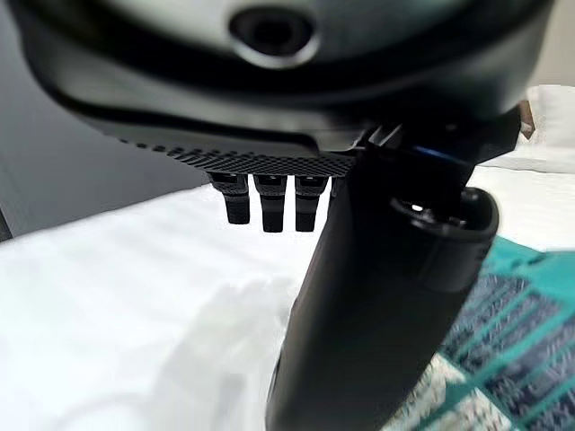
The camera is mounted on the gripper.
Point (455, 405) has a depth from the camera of 12.6 centimeters.
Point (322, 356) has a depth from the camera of 7.5 centimeters.
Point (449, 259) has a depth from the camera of 5.7 centimeters.
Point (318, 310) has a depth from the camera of 7.2 centimeters.
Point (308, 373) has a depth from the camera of 7.9 centimeters.
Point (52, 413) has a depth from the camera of 14.6 centimeters.
